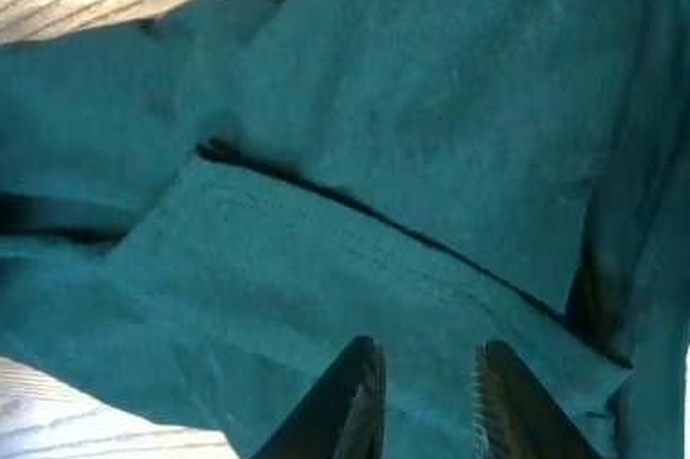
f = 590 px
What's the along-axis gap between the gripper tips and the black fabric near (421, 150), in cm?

10

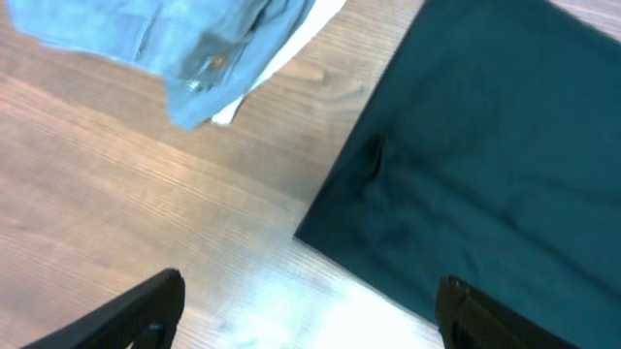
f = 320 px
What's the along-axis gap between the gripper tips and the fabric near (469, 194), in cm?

17

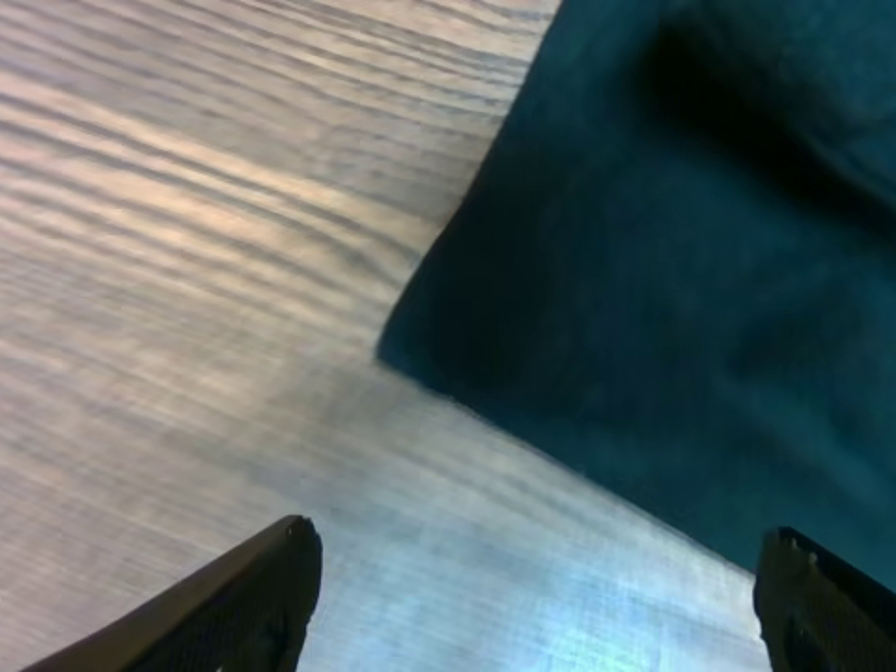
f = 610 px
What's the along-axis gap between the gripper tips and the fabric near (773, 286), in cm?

6

